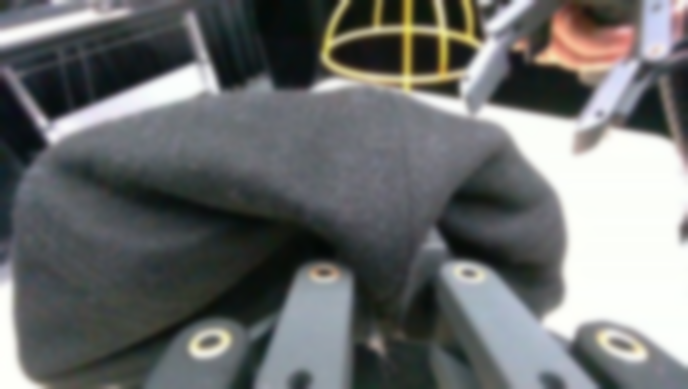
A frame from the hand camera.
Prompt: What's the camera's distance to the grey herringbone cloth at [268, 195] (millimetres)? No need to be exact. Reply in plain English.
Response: Looks like 77 millimetres.

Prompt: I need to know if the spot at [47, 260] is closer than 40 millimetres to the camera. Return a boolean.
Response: false

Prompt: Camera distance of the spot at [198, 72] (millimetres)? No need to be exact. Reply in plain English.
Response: 1833 millimetres, roughly.

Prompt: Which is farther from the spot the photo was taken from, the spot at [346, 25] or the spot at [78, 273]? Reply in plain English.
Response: The more distant is the spot at [346, 25].

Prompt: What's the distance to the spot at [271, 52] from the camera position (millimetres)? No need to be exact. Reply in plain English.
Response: Looks like 1687 millimetres.

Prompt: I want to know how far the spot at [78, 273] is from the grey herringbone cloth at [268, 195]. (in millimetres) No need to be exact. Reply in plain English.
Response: 53 millimetres or so.

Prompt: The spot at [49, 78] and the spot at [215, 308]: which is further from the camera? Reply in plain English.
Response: The spot at [49, 78] is the more distant one.

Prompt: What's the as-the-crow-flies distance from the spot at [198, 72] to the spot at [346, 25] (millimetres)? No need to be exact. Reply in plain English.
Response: My estimate is 810 millimetres.

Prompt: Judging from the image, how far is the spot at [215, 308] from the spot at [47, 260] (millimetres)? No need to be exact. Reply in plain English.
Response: Roughly 43 millimetres in a straight line.

